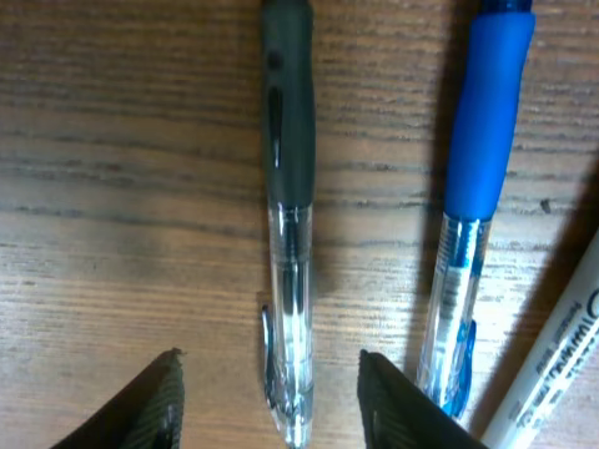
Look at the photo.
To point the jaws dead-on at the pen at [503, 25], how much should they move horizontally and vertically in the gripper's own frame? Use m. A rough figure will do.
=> 0.04 to the right / 0.07 up
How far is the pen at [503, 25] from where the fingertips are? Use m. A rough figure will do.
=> 0.09
